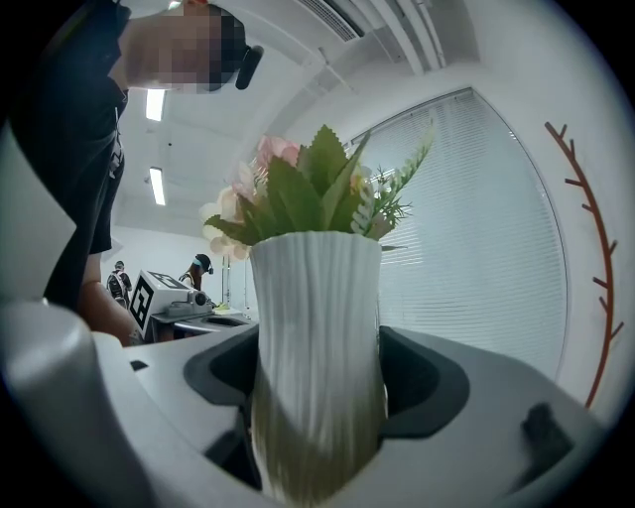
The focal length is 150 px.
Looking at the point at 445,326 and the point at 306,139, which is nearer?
the point at 445,326

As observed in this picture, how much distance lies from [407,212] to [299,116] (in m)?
2.12

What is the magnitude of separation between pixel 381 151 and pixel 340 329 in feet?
4.23

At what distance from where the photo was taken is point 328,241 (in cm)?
6.2

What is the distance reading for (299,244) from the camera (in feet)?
0.20

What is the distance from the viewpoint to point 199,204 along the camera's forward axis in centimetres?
328.0

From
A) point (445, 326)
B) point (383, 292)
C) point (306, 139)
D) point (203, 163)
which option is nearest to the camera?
point (445, 326)

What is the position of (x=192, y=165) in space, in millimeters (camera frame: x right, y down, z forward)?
(-2406, -1678, 2130)

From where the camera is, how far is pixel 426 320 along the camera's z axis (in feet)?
2.21

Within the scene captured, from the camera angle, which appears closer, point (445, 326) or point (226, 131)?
point (445, 326)

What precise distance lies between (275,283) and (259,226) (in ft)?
0.12

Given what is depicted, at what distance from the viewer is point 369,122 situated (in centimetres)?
100.7

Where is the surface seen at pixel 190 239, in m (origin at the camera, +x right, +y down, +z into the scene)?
(-3.305, -0.333, 3.160)

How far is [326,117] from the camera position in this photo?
1399 millimetres

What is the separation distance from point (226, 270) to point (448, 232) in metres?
4.28

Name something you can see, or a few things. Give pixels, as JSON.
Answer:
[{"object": "window blinds", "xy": [496, 229]}]

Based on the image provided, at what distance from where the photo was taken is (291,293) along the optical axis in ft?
0.20

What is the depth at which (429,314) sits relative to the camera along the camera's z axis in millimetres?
671
